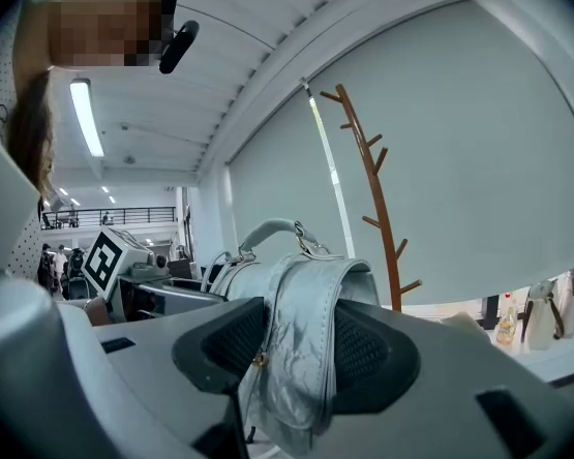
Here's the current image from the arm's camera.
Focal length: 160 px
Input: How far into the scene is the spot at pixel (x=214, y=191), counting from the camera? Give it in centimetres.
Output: 233.4 centimetres
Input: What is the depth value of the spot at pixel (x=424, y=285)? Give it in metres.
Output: 0.679 metres
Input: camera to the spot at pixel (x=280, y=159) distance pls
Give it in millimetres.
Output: 1459 millimetres
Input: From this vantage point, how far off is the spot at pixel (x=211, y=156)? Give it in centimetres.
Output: 227.9 centimetres
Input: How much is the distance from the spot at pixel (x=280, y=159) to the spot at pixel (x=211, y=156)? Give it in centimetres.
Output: 151.5 centimetres
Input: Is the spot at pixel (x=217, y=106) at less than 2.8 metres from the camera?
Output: yes
